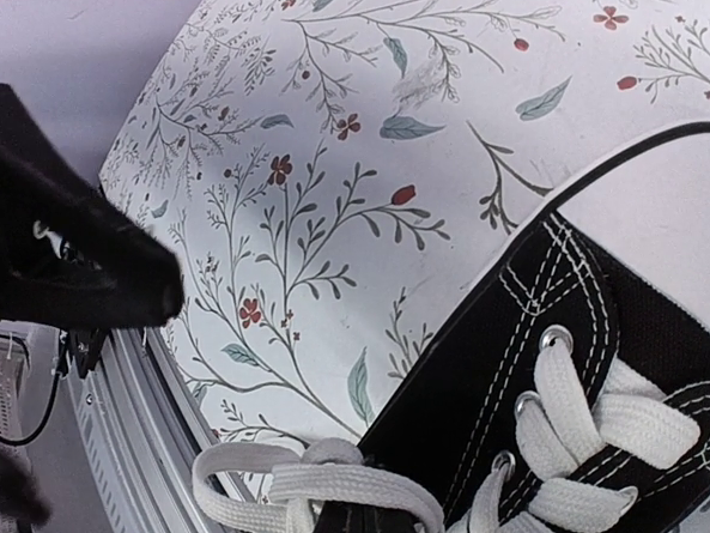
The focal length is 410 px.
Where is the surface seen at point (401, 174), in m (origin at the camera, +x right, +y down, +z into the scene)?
(0.019, -0.038, 0.166)

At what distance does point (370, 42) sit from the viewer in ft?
0.66

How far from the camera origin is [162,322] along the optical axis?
7.3 cm

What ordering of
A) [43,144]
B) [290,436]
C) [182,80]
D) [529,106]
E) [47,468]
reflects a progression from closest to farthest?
[43,144]
[529,106]
[290,436]
[182,80]
[47,468]

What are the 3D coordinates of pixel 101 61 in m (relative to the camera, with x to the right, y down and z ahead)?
(-0.341, -0.276, 0.429)

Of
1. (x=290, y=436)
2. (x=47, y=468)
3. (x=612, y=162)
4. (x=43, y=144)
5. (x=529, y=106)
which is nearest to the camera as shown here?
(x=43, y=144)

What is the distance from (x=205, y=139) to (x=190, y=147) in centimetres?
1.9

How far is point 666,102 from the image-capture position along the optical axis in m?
0.11

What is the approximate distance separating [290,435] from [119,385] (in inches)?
7.49

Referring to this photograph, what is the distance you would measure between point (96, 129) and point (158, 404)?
0.44 meters

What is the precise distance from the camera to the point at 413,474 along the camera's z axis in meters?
0.10

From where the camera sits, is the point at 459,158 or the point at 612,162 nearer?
the point at 612,162

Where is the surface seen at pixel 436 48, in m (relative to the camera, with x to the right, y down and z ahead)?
(0.038, -0.103, 0.173)

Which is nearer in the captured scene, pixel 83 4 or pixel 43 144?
pixel 43 144

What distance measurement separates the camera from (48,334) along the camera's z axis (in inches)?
17.40

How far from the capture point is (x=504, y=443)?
0.09m

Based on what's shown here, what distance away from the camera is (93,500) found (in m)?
0.27

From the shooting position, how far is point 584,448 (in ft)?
0.22

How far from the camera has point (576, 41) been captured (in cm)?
13.2

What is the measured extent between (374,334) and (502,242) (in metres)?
0.06

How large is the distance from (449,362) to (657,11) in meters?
0.16

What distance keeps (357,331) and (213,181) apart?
0.16 metres

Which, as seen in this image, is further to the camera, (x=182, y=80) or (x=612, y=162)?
(x=182, y=80)
